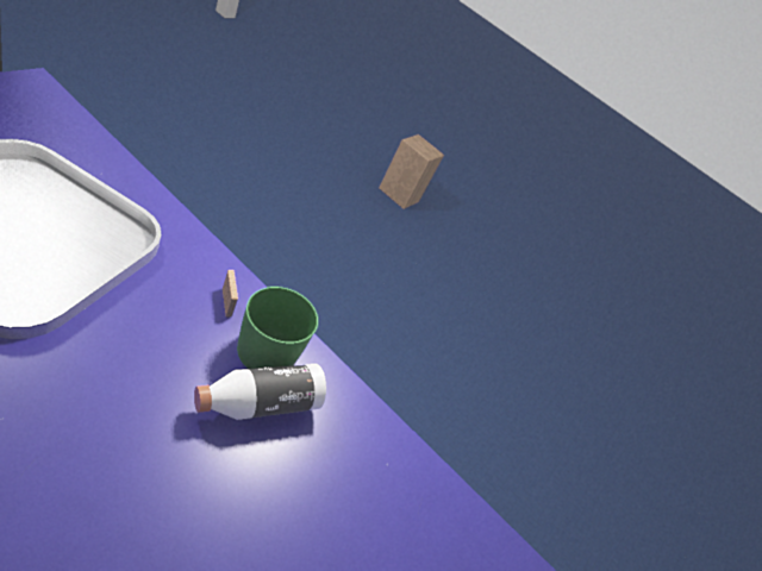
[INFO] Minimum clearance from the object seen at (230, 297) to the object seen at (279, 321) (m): 0.026
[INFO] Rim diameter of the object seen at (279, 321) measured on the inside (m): 0.089
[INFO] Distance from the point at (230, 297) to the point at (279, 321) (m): 0.073
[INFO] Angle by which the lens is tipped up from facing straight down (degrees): 50
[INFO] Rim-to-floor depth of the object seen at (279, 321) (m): 0.077
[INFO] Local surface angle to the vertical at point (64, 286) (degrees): 90
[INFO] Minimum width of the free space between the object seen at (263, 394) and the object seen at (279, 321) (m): 0.007
